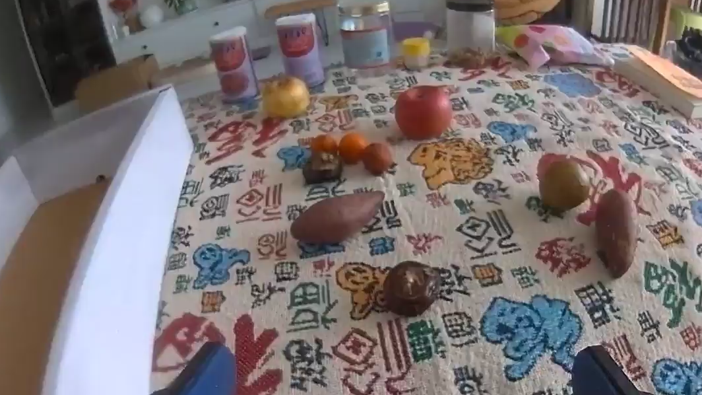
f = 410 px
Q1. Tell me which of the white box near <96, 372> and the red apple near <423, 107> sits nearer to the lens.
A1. Going with the white box.

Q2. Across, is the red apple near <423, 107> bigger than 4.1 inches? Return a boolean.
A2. false

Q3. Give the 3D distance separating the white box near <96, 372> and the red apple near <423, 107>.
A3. Approximately 0.393 meters.

